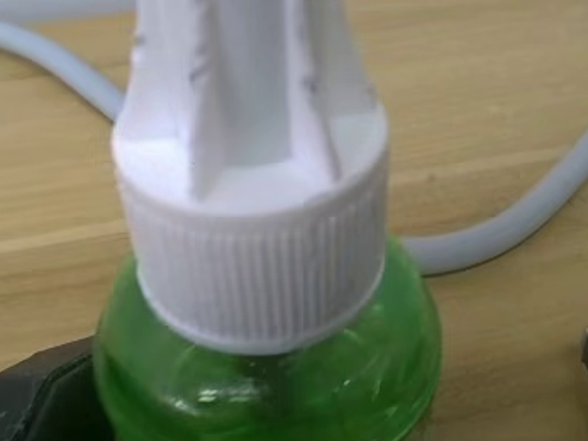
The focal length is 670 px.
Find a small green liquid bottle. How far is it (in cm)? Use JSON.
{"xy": [266, 419], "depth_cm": 6.4}
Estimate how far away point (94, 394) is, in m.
0.083
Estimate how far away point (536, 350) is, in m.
0.108
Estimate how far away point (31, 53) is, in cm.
15.5
